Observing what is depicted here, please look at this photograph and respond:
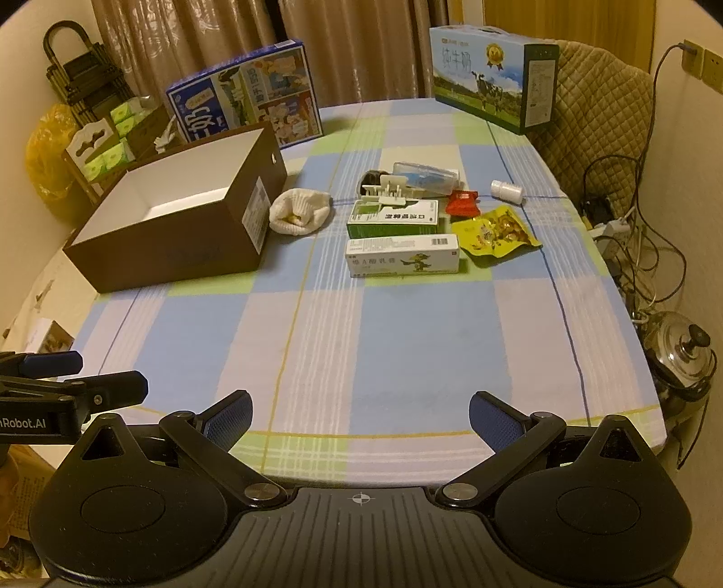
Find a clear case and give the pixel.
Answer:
(425,177)

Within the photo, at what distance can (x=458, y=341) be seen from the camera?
1.075 ft

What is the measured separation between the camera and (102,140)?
45.91 inches

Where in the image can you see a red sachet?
(462, 201)

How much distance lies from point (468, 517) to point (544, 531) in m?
0.014

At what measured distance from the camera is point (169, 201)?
60.7 cm

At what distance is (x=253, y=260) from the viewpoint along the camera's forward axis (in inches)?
16.79

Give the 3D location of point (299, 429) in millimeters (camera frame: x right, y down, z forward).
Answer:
(-58, 108, 294)

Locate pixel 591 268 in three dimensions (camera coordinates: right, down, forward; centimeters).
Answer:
(28.9, -5.5, 35.4)

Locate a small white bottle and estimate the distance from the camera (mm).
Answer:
[507,190], 439 mm

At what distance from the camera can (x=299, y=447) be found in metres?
0.284

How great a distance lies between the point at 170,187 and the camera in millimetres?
580

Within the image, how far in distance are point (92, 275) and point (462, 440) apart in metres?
0.594

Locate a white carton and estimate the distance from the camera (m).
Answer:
(402, 256), 0.368 m

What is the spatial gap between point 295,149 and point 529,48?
0.520 metres

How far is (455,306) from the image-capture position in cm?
35.4

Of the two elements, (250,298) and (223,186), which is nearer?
(250,298)

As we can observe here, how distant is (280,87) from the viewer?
0.545 m

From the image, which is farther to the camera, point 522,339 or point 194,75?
point 194,75

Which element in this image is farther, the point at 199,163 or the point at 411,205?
the point at 199,163

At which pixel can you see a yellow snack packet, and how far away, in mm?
[495,232], 391 mm

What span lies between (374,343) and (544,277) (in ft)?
0.710
